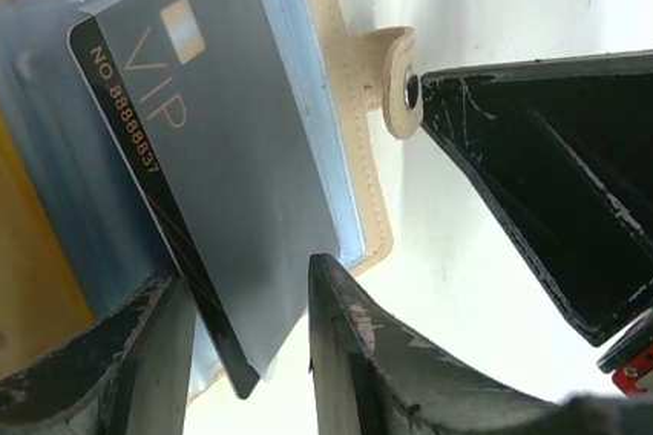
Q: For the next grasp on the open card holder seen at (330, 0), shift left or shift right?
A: Right!
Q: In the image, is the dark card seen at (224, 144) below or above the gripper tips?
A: The dark card seen at (224, 144) appears above the gripper tips in the image.
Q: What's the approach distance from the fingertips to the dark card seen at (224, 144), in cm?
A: Still 1.8 centimeters.
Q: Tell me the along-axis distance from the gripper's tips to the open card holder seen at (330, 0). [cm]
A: That'd be 6.4 centimeters.
